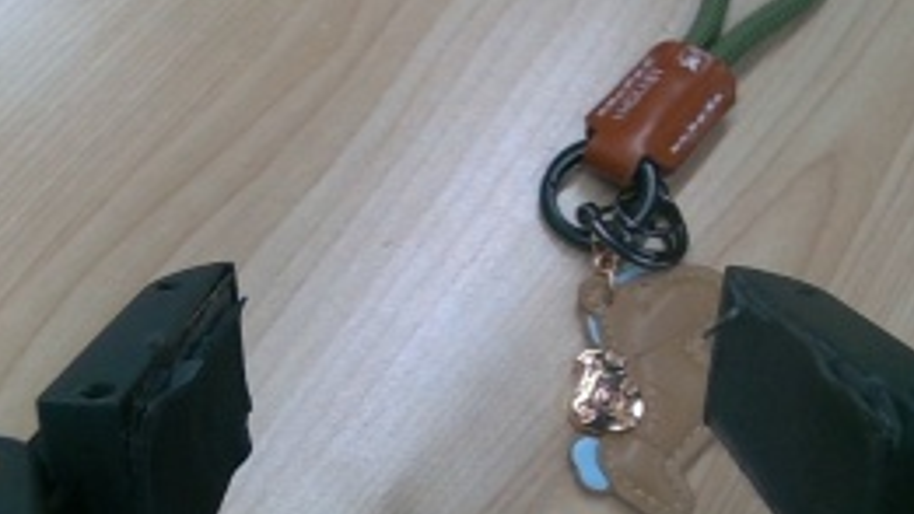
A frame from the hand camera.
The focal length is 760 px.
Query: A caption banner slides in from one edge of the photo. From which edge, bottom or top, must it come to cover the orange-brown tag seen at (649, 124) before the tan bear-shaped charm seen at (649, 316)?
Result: Top.
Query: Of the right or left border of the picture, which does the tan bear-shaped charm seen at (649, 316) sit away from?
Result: Left.
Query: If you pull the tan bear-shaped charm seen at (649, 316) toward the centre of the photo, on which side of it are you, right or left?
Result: Left.
